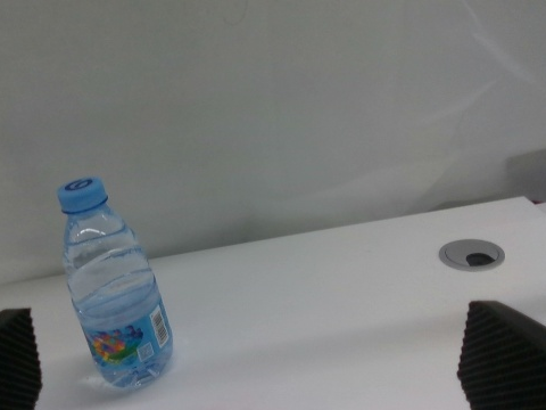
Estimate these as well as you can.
Question: Q: how far are the fingertips from the bottle at (x=112, y=279)?
Answer: 0.267 meters.

Question: Looking at the image, is the round grey grommet at (x=473, y=255) situated on the gripper's left or right?
Answer: Right.

Question: how far forward must the claw go to be level with the round grey grommet at (x=473, y=255)
Answer: 0.346 meters.

